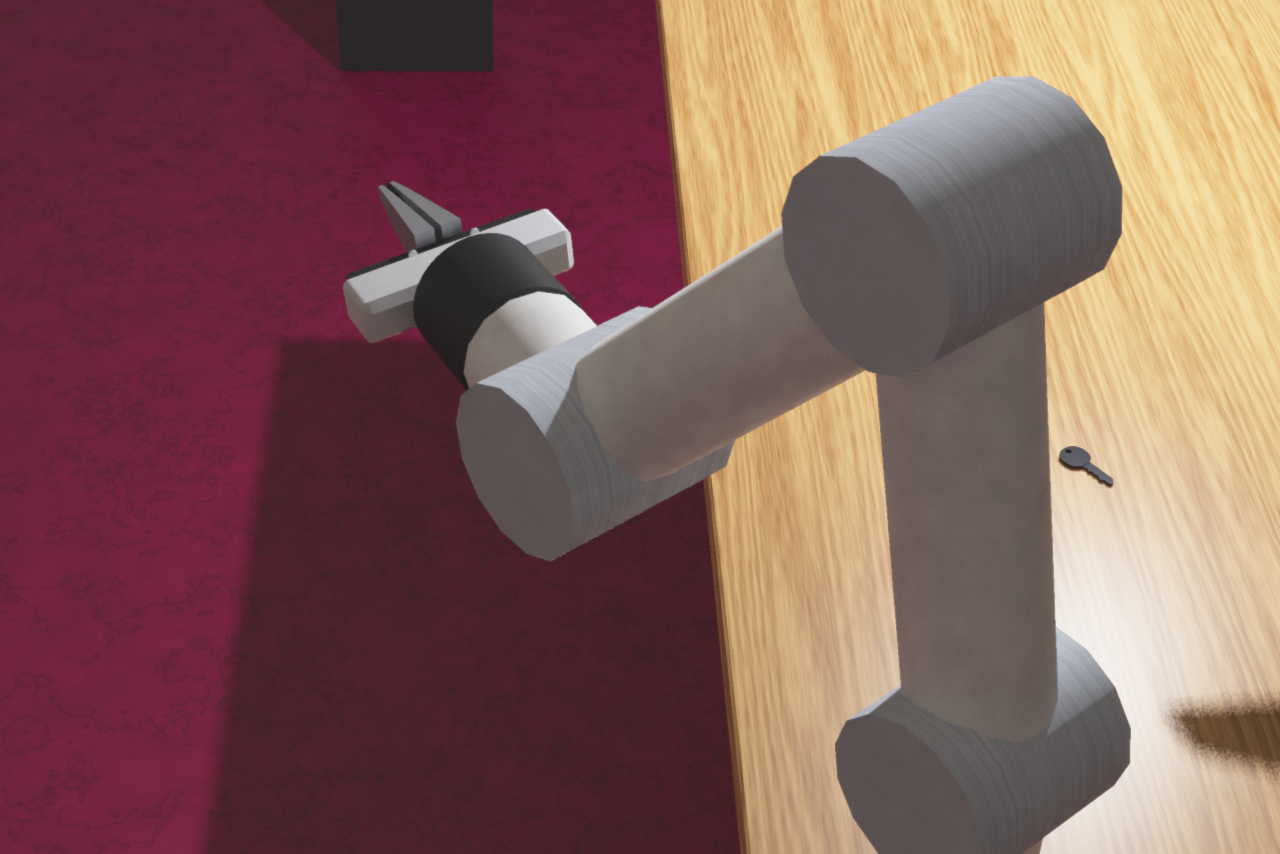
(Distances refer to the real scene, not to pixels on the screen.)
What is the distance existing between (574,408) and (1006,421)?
199 millimetres

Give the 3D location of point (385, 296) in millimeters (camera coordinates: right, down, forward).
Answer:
(-123, -63, 1003)

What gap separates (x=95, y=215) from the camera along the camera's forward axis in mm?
2781

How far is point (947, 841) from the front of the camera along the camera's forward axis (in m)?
0.84

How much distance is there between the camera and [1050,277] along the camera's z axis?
2.451 ft

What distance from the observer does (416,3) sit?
3025 mm

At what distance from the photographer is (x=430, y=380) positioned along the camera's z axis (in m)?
2.53

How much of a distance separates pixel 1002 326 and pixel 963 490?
2.69 inches

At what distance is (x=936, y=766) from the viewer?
2.721 ft

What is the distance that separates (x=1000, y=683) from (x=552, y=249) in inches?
13.28

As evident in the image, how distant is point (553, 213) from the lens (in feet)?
9.25

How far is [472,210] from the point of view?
9.246 feet

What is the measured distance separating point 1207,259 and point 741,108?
385mm

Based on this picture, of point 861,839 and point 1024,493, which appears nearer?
point 1024,493

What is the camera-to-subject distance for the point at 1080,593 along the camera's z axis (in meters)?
1.24

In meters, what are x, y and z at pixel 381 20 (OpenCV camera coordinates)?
(-0.379, -0.595, 3.040)

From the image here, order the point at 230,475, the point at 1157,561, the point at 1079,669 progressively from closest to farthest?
the point at 1079,669
the point at 1157,561
the point at 230,475

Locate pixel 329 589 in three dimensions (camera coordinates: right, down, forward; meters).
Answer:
(-0.336, 0.176, 2.245)

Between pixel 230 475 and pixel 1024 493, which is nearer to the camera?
pixel 1024 493

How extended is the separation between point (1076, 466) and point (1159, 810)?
0.28 meters

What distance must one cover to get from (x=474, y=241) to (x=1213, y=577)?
1.728 feet

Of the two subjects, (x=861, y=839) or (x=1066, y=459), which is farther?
(x=1066, y=459)

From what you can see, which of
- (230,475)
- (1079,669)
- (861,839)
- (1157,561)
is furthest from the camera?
(230,475)
